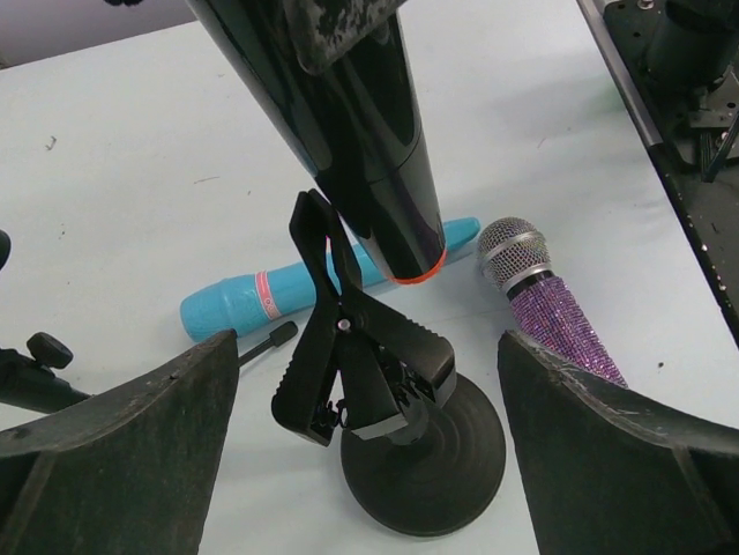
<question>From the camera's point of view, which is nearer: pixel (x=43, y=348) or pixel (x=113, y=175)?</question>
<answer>pixel (x=43, y=348)</answer>
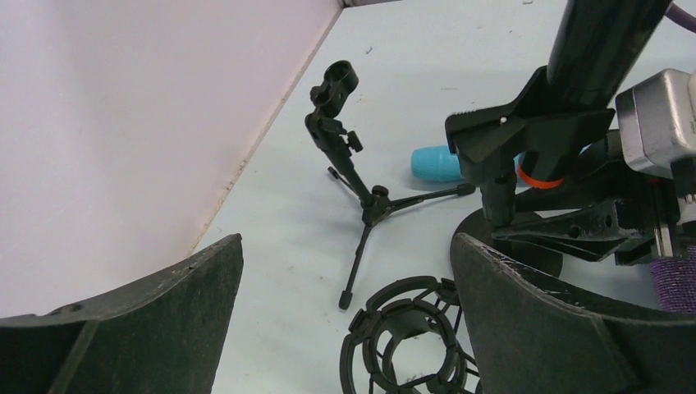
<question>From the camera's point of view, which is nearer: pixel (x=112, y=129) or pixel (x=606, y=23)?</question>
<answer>pixel (x=606, y=23)</answer>
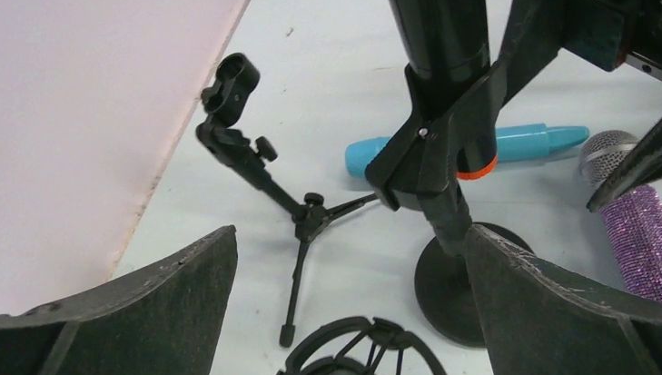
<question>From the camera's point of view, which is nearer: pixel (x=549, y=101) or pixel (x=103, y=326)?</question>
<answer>pixel (x=103, y=326)</answer>
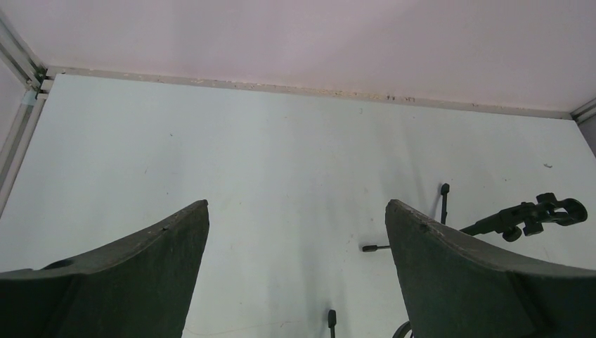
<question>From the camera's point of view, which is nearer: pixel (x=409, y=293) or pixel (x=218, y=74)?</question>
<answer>pixel (x=409, y=293)</answer>
